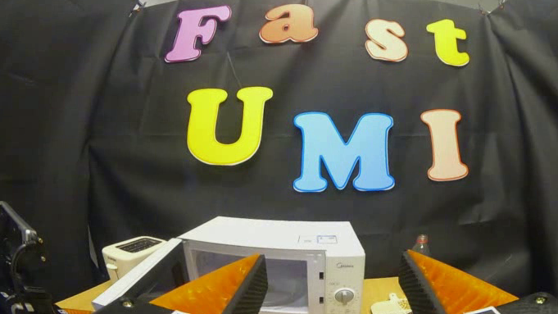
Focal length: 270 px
1. how far away is the toaster located at (131, 252) from the camera in this shot
Round it.
Approx. 0.57 m
2. Do you think the point at (543, 167) or the point at (147, 29) is closer to the camera?
The point at (543, 167)
3. Depth check: is the point at (388, 279) in front of the point at (176, 192) from the camera's point of view?
Yes
4. Let me know the depth of the point at (421, 22). Round it.
Approx. 0.87 m
5. For the log: distance between the toaster located at (131, 252) and the point at (176, 192)? Round it.
Approx. 0.37 m
6. please estimate depth for the point at (136, 190)
Round it.
Approx. 0.95 m
